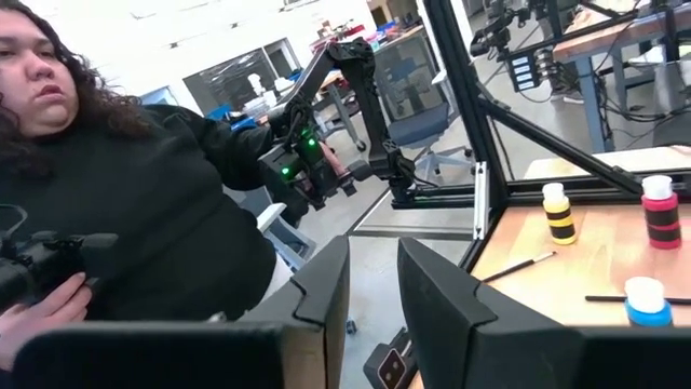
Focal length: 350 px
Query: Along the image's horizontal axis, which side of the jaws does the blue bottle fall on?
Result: Right.
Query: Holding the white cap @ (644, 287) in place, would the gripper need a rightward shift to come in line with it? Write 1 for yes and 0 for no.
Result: 1
